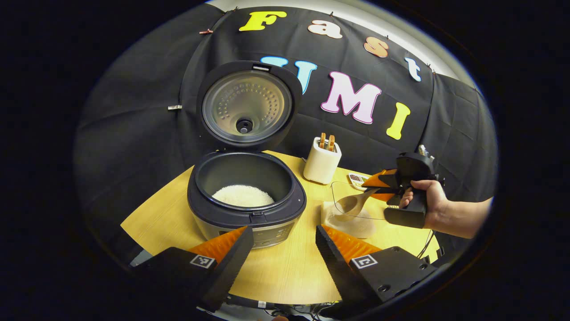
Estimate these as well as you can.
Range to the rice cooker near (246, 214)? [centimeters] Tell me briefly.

It's roughly 19.2 cm from the lens.

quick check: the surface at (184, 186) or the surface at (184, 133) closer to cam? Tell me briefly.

Closer: the surface at (184, 186)

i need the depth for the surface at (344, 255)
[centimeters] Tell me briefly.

That's 7.7 cm.

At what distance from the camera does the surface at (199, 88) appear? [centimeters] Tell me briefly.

20.0 cm.

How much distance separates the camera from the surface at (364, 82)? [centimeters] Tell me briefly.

The surface at (364, 82) sits about 62.3 cm away.

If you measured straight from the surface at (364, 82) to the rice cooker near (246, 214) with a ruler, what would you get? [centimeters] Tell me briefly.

About 94.2 cm, straight-line.

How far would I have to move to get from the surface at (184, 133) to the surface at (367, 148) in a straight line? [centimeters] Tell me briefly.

approx 117.6 cm

